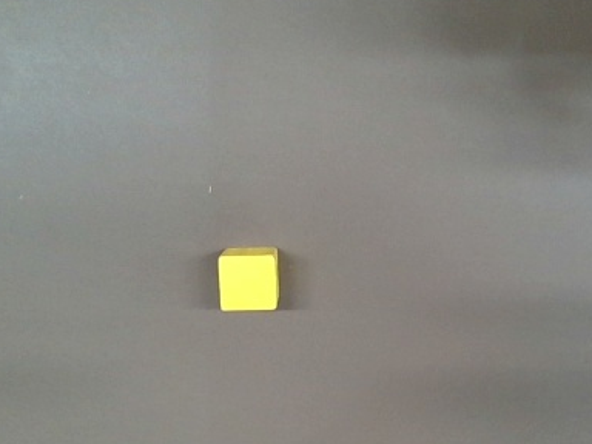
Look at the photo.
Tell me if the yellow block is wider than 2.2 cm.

yes

